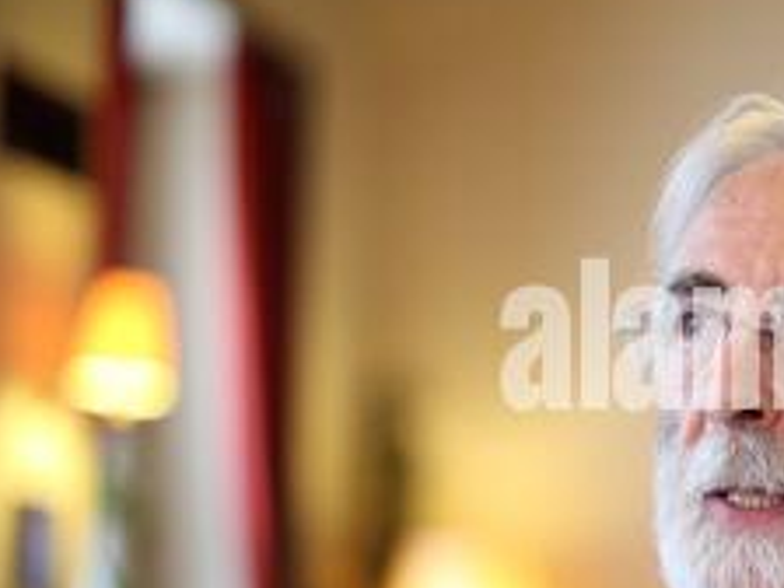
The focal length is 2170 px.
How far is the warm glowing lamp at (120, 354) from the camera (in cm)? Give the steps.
Edge pixels: (120, 266), (120, 424)
Actual span ≈ 32.8 cm
Span in pixels = 424 − 266 = 158 px
Depth = focal length × actual span ÷ span in pixels = 2170 × 32.8 ÷ 158 = 450.5 cm
